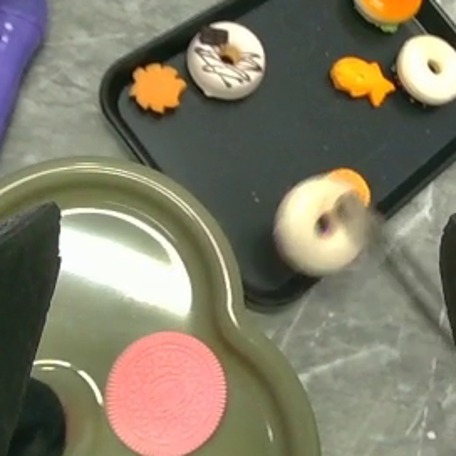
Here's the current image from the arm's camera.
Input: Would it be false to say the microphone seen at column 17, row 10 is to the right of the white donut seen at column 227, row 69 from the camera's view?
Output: Yes
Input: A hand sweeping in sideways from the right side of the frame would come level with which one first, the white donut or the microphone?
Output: The white donut
